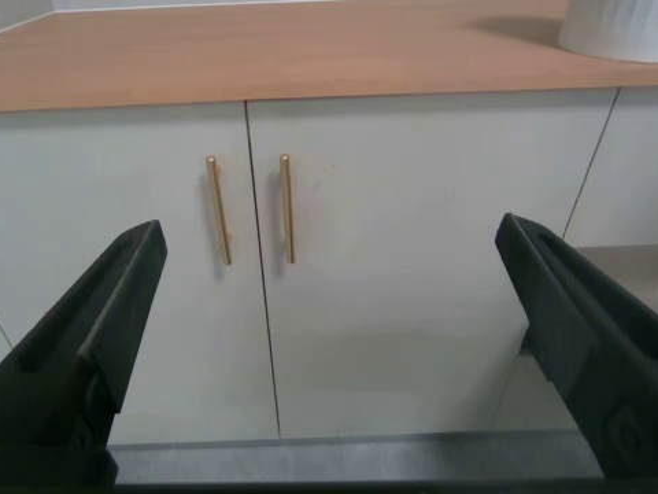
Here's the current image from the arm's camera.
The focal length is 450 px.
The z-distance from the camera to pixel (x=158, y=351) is 686 millimetres.
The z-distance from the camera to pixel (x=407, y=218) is 577 millimetres.
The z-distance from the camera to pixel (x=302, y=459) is 928 millimetres.
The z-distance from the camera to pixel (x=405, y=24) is 722 millimetres.
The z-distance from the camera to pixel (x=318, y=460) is 928 millimetres.
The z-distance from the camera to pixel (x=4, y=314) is 621 millimetres.
